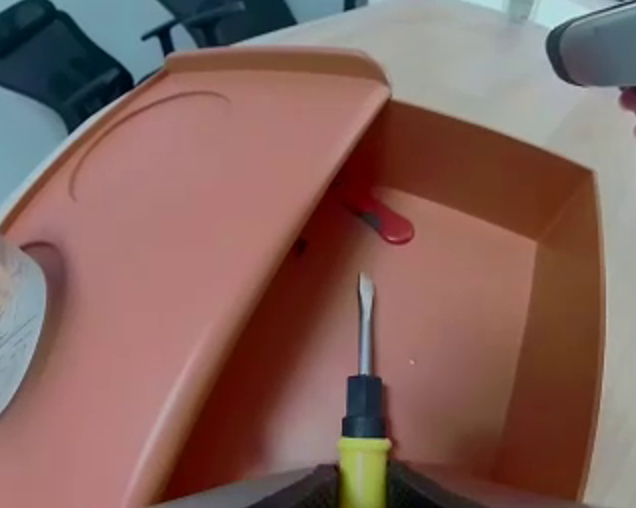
| the yellow-handled screwdriver located at x=365, y=483 camera range (millimetres) | 82 |
| the spot at pixel x=609, y=373 z distance from camera (millimetres) | 104 |
| depth to the orange container located at x=561, y=325 (millimetres) | 90 |
| distance camera to the spot at pixel x=625, y=423 (millimetres) | 87 |
